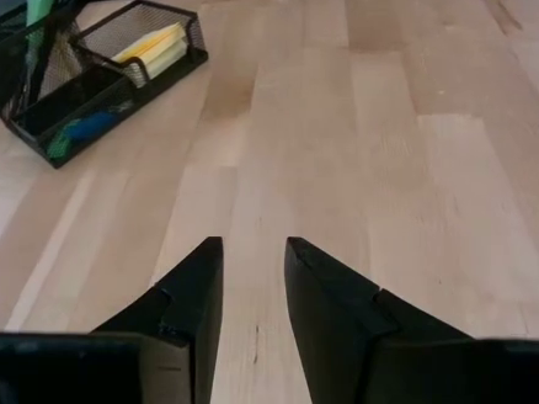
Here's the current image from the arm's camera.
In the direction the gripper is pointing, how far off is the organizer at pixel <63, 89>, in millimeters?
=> Around 309 mm to go.
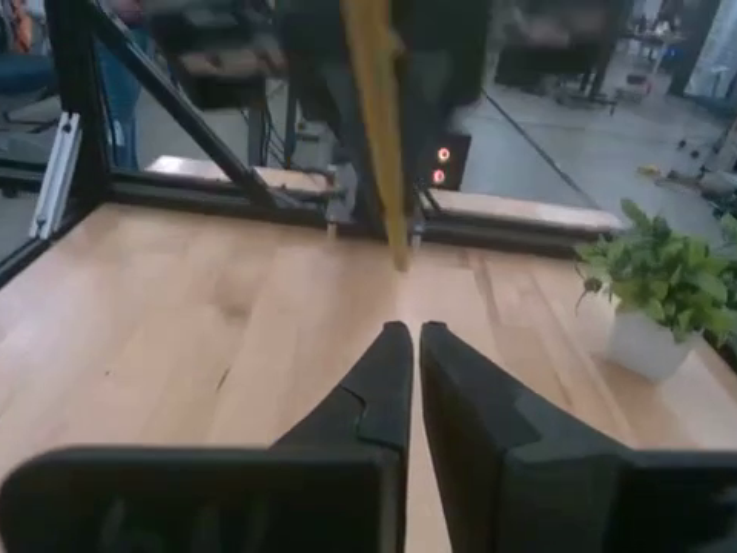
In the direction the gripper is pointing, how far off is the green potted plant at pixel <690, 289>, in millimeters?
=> Around 261 mm to go.
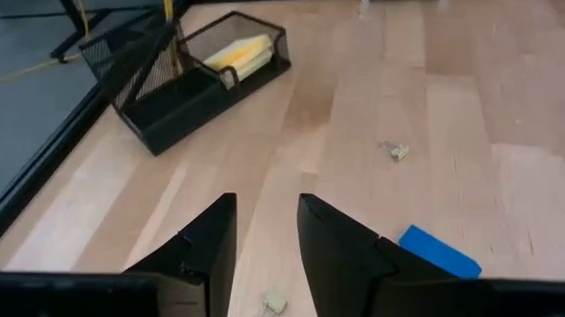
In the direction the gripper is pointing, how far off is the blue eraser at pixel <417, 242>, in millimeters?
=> Around 106 mm to go.
